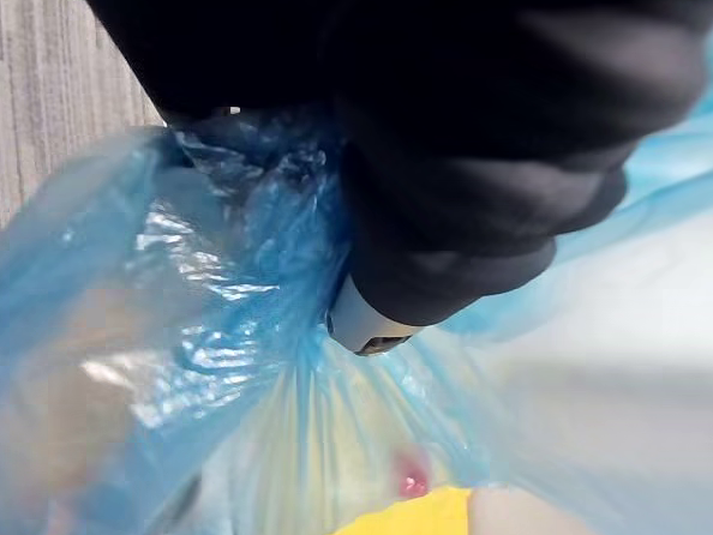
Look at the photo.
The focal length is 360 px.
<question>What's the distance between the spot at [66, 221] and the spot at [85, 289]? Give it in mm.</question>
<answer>28</answer>
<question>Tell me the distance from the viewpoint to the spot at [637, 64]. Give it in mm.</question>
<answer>51</answer>
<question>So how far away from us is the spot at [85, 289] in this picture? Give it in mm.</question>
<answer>152</answer>
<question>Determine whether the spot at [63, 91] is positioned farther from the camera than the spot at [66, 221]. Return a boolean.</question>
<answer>True</answer>
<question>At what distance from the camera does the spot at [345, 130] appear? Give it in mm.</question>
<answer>82</answer>
